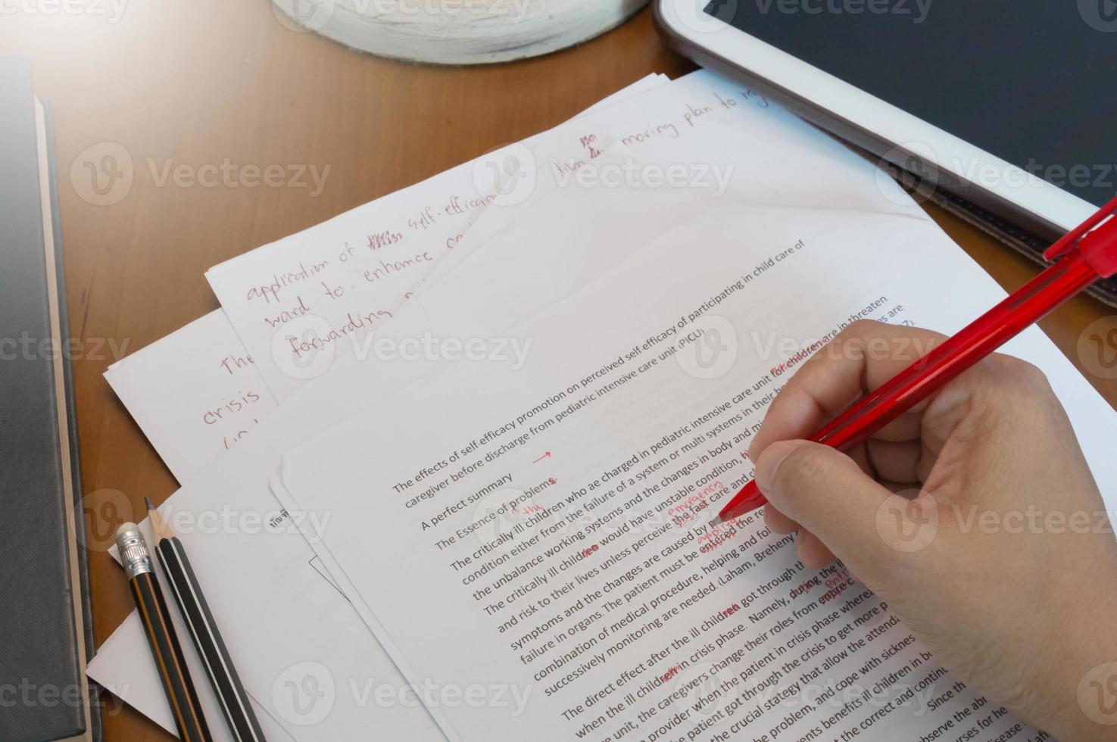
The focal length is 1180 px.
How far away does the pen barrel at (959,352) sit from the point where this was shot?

23.5 cm

